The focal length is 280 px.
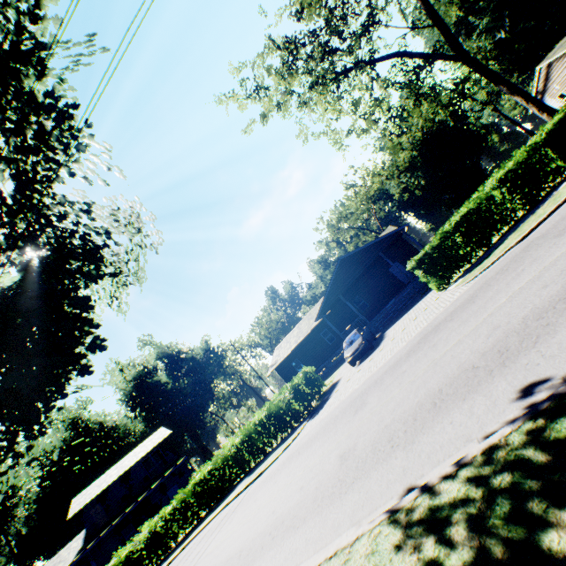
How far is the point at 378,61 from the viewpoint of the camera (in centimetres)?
1898

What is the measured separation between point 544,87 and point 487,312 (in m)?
37.5

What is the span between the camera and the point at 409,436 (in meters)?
5.54

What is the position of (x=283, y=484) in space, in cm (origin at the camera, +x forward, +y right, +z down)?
(994, 2, 706)

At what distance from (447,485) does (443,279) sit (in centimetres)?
1259

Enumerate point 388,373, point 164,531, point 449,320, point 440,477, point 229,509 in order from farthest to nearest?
point 164,531 > point 229,509 > point 388,373 > point 449,320 > point 440,477

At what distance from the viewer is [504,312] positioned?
6586 mm

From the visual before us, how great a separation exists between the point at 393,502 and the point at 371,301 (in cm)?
2590

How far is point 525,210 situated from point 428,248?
4836 mm

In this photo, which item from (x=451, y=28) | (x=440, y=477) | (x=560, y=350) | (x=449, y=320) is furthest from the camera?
(x=451, y=28)

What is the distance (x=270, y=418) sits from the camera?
18484mm

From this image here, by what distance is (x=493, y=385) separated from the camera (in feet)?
15.3

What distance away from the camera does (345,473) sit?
6.55 metres

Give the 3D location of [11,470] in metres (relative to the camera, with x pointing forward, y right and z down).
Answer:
(11.98, -11.52, 7.96)

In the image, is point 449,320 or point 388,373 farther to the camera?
point 388,373

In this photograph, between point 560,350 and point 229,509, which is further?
point 229,509

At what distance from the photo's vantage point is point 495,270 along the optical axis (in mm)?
10062

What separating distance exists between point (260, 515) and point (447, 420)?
25.0 feet

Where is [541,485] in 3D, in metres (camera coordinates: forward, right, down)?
(2.61, 2.39, 1.86)

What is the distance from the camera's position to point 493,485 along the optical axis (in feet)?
9.92

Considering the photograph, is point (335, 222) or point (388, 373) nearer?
point (388, 373)

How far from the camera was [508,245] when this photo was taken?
11.0 m

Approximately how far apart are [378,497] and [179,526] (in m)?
20.2
